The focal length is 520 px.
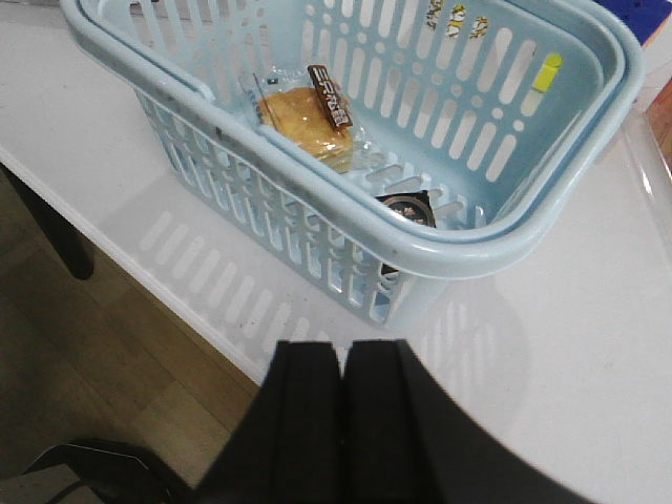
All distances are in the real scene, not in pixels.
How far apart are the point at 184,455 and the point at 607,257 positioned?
3.114ft

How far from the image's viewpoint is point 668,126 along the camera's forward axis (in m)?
0.50

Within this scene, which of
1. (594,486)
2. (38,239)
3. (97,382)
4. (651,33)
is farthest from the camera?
(38,239)

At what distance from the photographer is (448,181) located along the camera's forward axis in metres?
0.47

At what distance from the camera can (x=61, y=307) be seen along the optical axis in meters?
1.25

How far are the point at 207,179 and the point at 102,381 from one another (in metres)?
0.94

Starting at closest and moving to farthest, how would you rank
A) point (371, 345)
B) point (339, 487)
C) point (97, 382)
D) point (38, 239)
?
point (339, 487), point (371, 345), point (97, 382), point (38, 239)

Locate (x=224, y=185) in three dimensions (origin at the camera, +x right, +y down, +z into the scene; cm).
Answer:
(-8.0, -4.0, 38.3)

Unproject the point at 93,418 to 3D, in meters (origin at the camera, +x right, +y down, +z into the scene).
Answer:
(-0.514, 0.385, 1.124)

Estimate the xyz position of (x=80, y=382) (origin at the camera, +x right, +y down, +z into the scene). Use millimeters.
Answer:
(-561, 318, 1161)

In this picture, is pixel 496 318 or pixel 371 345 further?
pixel 496 318

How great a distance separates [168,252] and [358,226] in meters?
0.24

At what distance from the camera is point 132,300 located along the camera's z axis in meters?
1.27

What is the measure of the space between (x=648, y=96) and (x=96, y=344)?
1169 mm

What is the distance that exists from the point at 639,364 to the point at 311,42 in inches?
15.35

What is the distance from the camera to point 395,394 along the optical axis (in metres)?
0.09

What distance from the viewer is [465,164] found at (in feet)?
1.50

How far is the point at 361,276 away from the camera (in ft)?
1.10

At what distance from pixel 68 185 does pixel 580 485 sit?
1.532 ft

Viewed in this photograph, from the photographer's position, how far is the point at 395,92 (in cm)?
45.8

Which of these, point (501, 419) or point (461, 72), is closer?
point (501, 419)

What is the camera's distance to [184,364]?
1.19 meters

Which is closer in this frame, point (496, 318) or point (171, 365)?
point (496, 318)
